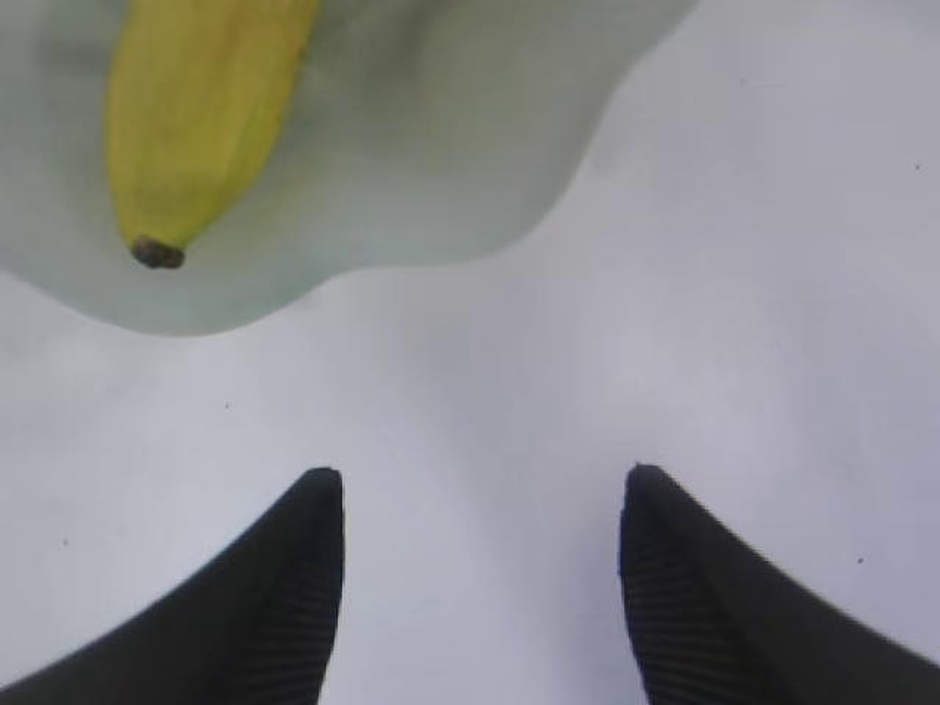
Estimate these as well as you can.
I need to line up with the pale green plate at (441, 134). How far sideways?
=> To be in line with the pale green plate, the fingertips should slide 1.1 centimeters to the left.
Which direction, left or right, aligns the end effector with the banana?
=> To bring the tool in line with the banana, nudge it left.
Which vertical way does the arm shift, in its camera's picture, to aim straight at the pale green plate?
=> Seen from the hand camera, aiming at the pale green plate calls for a shift up.
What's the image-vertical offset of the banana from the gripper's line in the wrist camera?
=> The gripper's vertical error to the banana, expressed in its own frame, is 6.2 centimeters up.
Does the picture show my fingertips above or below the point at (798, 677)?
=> The fingertips appear above the point at (798, 677) in the picture.
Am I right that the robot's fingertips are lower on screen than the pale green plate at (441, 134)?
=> Yes.
